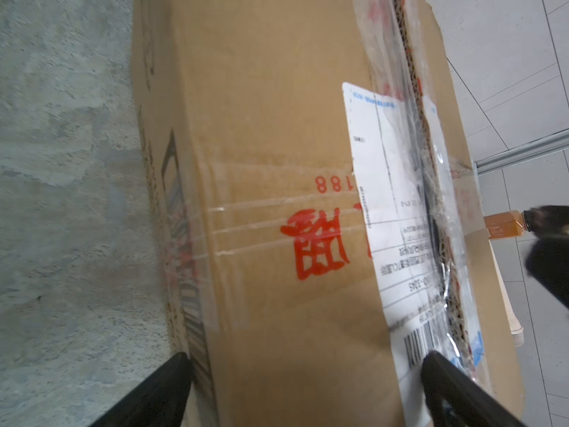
For the TCP to aim directly at the printed barcode at <421, 340>, the required in-plane correction is 47 millimeters right and 8 millimeters up.
Along the gripper's pointing direction, the white shipping label lies ahead of the fingertips by 40 millimeters.
In the left-right direction, the white shipping label is displaced from the claw by 35 millimeters right.
The box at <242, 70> lies ahead of the gripper tips, along the gripper axis, by 19 millimeters.
Compared with the jaws, the box is off to the left.
